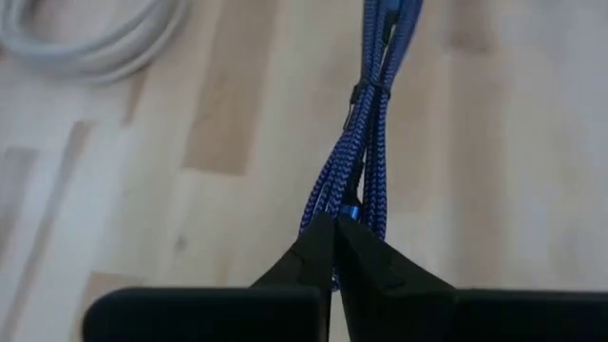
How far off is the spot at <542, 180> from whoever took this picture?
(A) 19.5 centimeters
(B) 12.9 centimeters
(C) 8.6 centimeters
A

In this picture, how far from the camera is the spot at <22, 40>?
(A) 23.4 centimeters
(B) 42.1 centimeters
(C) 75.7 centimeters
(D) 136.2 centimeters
A

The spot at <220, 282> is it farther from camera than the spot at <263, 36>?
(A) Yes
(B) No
B

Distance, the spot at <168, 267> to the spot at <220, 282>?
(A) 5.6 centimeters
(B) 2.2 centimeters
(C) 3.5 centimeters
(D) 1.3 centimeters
C

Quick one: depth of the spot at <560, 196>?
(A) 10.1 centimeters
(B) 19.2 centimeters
B

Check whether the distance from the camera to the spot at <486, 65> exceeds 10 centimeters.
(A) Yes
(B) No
A

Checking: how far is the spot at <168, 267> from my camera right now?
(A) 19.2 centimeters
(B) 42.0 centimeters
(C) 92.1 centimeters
A

